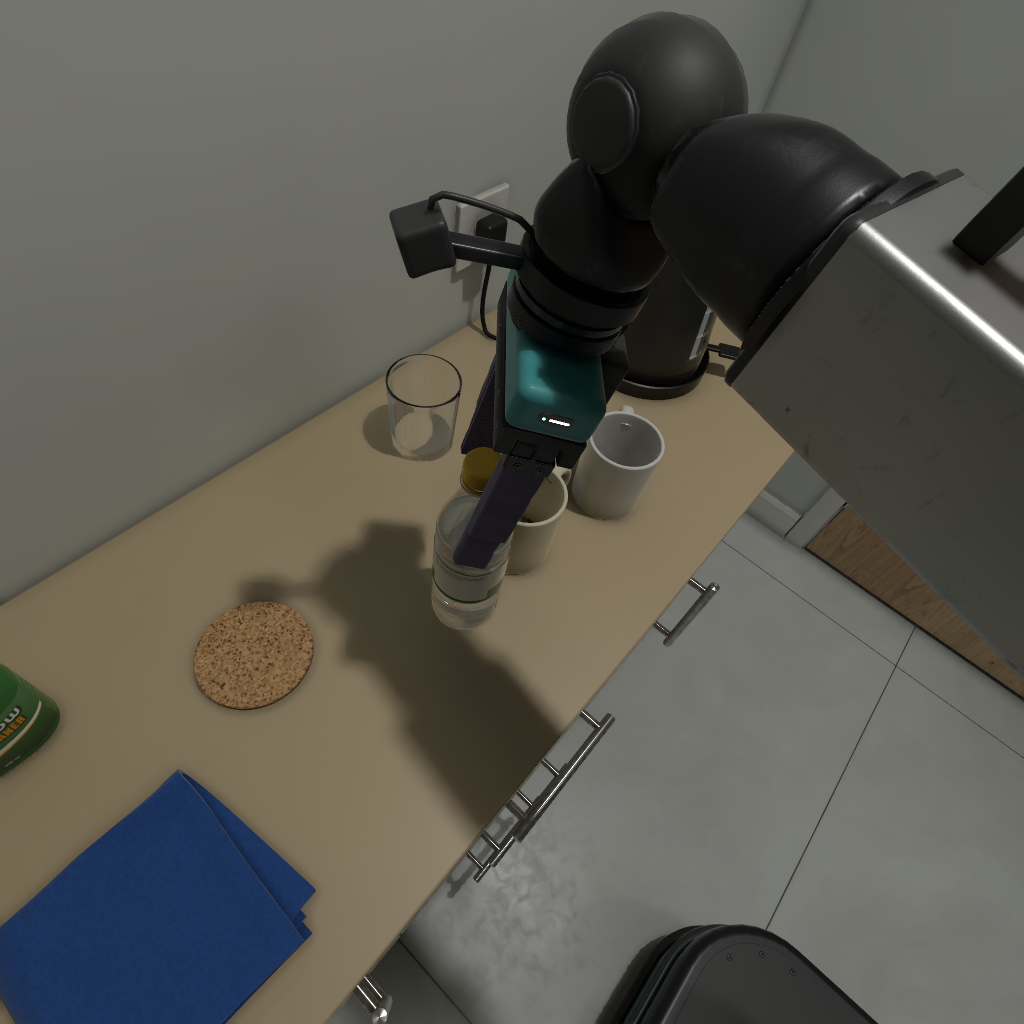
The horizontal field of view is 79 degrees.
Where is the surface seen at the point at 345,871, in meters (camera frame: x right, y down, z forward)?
(-0.126, 0.272, 0.469)

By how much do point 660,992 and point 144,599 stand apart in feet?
2.97

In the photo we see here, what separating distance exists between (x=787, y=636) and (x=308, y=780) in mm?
1367

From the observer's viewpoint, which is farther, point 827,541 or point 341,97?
point 827,541

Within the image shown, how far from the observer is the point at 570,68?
2.282ft

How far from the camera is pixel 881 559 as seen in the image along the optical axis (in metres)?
1.58

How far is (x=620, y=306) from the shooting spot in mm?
298

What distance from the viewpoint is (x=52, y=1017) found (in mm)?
386

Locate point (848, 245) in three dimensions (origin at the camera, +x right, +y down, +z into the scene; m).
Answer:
(0.102, -0.081, 0.187)

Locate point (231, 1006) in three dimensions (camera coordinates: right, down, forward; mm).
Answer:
(-181, 318, 399)

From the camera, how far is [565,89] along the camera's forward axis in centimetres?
71.1

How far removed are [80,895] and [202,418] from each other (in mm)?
393

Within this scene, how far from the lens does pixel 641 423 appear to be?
0.66m

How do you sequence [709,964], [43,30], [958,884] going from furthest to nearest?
[958,884], [709,964], [43,30]

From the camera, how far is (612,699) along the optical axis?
4.614 ft

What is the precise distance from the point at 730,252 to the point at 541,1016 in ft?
4.20

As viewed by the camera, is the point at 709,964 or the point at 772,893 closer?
the point at 709,964

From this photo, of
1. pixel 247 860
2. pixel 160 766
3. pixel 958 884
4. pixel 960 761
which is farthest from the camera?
pixel 960 761

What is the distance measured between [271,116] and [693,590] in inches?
55.10

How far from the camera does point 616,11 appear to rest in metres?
0.70

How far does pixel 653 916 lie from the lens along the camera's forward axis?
117.4 centimetres

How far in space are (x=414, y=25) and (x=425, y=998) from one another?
1.35 meters
